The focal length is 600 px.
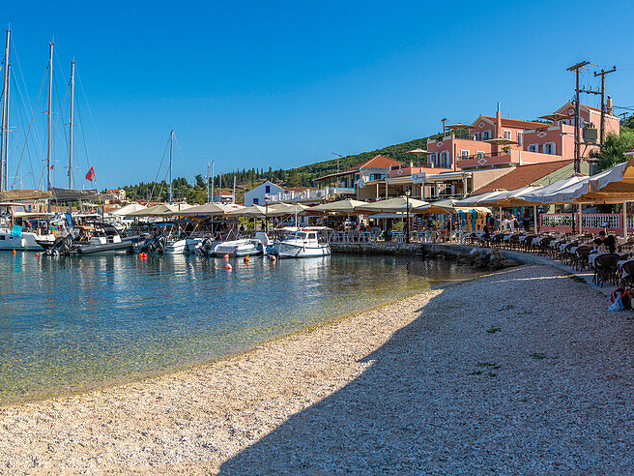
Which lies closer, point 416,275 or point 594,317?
point 594,317

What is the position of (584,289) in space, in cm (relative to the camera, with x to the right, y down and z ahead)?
(624, 122, 1496)

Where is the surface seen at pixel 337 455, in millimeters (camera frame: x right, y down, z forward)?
(194, 2146, 5999)

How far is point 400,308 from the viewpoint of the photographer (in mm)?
17123

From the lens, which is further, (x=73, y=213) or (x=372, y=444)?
(x=73, y=213)

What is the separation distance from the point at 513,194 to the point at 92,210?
5423 centimetres

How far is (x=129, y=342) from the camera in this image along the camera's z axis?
13.5 m

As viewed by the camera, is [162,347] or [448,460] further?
[162,347]

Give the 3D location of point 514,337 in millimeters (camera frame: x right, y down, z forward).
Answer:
(3408, 1728, 10919)

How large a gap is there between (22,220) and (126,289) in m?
38.0

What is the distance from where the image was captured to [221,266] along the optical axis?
118ft

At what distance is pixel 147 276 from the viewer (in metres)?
30.3

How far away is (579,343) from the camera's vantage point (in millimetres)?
9520

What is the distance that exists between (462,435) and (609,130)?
70.3 m

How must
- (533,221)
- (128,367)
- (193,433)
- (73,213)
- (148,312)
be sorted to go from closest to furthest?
(193,433) → (128,367) → (148,312) → (533,221) → (73,213)

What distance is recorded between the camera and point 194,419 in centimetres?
742

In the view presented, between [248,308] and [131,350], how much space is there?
656cm

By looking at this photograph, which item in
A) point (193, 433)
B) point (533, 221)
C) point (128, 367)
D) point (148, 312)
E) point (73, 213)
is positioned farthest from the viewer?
point (73, 213)

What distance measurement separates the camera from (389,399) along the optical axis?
797 centimetres

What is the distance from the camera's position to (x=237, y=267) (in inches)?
1396

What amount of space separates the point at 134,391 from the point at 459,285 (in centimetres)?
1473

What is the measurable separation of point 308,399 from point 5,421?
3.98 m

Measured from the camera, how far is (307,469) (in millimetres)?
5657
